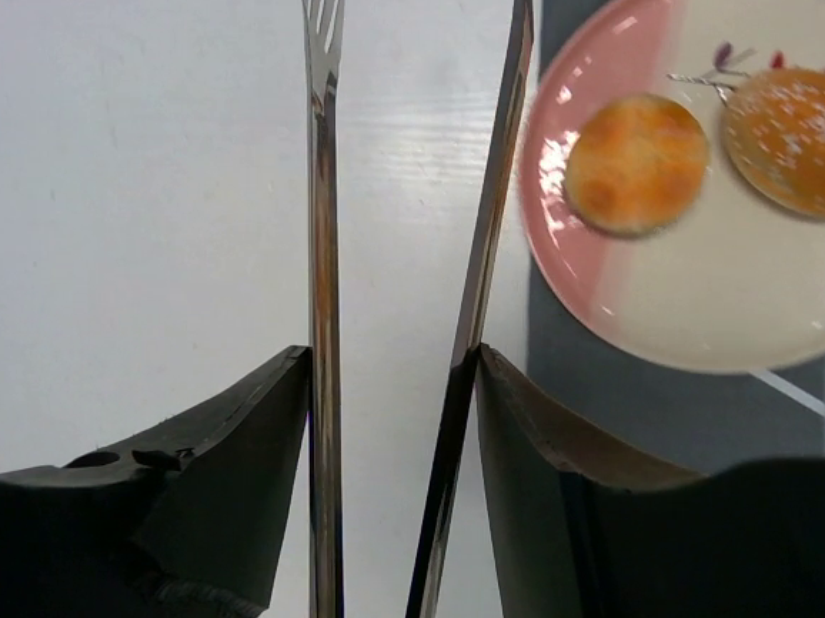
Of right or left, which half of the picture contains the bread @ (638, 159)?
Right
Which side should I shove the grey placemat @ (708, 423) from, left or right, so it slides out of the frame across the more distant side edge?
Right
